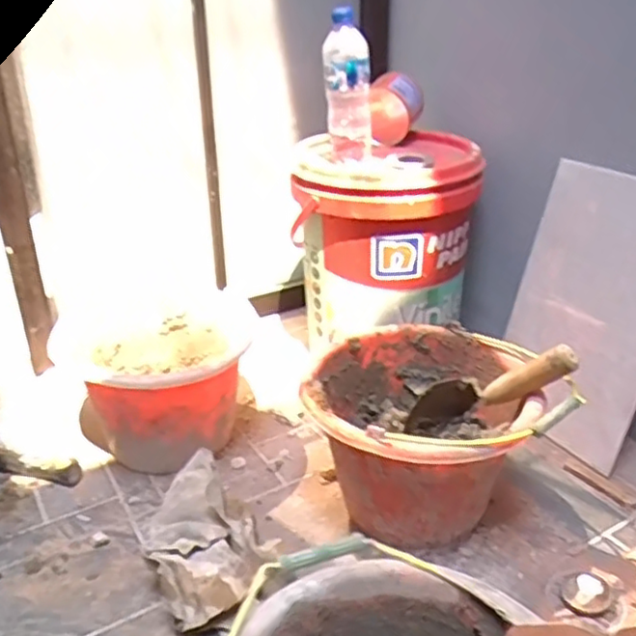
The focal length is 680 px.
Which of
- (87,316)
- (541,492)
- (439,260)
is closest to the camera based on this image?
(541,492)

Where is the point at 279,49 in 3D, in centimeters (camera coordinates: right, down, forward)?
(-7.1, -49.2, 124.4)

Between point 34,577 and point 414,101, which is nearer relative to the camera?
point 34,577

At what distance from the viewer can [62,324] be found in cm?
126.2

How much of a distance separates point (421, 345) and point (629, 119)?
388 mm

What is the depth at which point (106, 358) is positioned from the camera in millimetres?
1091

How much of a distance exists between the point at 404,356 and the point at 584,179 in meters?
0.378

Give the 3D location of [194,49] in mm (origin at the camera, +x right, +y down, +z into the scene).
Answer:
(-213, -463, 1170)

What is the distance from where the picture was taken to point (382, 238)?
102.8 centimetres

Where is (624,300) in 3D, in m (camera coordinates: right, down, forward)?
(0.451, -0.026, 0.994)

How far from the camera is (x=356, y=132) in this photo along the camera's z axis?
107.8cm

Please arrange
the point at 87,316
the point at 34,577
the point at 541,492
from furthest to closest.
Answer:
the point at 87,316, the point at 541,492, the point at 34,577

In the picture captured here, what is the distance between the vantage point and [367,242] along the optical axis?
1.030 metres

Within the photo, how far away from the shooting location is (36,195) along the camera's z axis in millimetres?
1197

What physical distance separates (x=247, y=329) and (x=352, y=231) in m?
0.418

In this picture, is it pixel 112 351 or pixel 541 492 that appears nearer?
pixel 541 492

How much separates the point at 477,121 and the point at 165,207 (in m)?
0.582

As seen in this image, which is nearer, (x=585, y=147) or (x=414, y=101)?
(x=585, y=147)

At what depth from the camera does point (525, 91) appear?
0.985 meters

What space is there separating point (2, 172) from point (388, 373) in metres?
0.684

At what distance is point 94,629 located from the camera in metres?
0.750

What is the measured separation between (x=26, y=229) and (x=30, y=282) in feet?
0.296

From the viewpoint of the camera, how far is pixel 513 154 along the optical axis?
1151mm
